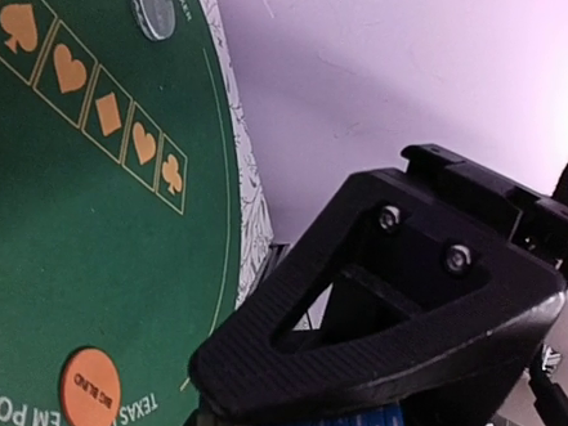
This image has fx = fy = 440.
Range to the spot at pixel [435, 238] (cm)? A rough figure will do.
~10 cm.
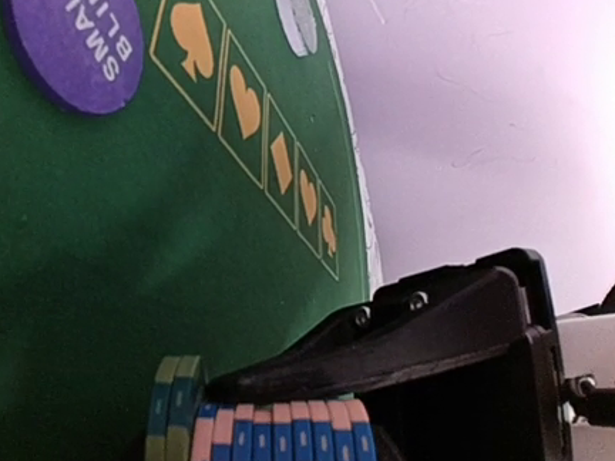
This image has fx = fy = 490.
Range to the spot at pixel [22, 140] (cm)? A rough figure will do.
~8 cm.
